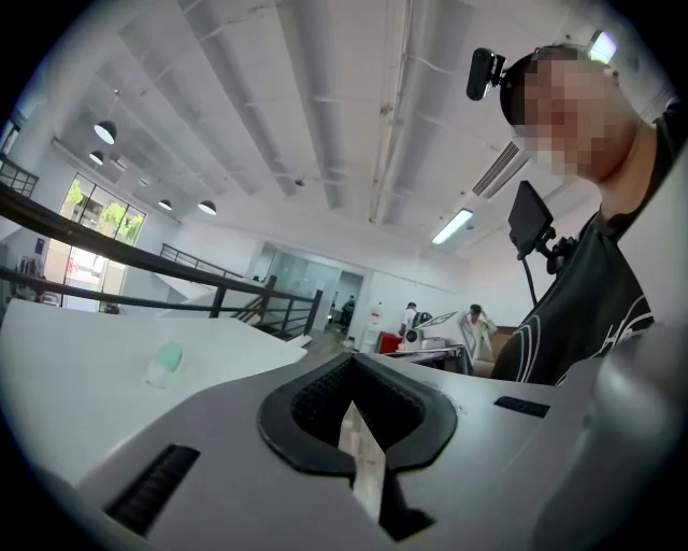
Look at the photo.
What's the distance to the surface at [221, 184] from the camera position? No need to be exact. about 4.8 meters
Depth reading at the surface at [410, 205]? No need to be exact. about 3.6 meters
What distance is the surface at [237, 253] from the camera at? No need to be exact. about 4.9 meters
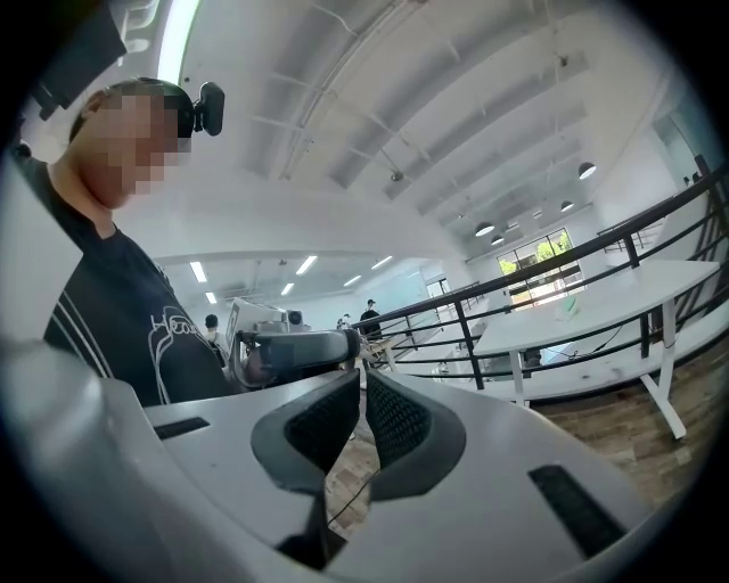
What's the distance to the surface at [519, 318] from the camera position? No need to be exact. about 0.9 meters
Depth reading at the surface at [513, 215]? No need to be exact. about 5.7 meters
What distance is the surface at [284, 269] from the camera at? No need to be exact. about 6.1 meters
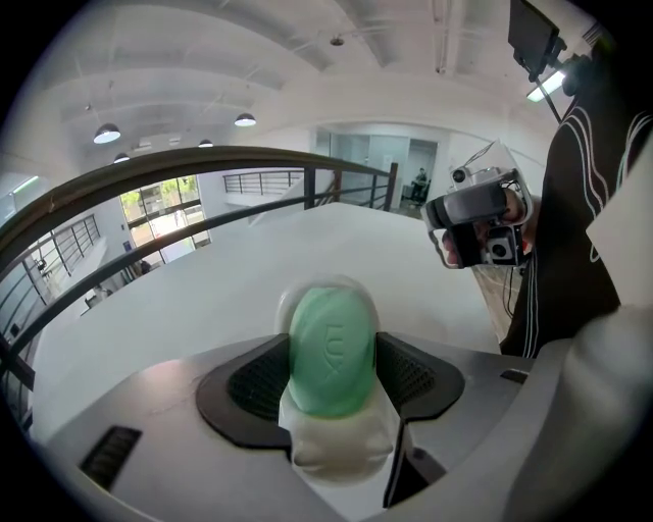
What's the distance to the surface at [432, 315] from the camera position? No need to be exact. about 0.2 meters
Depth reading at the surface at [434, 135]? No need to be exact. about 3.6 meters
What distance is the surface at [425, 310] from the camera at? No need to be exact. about 0.2 meters
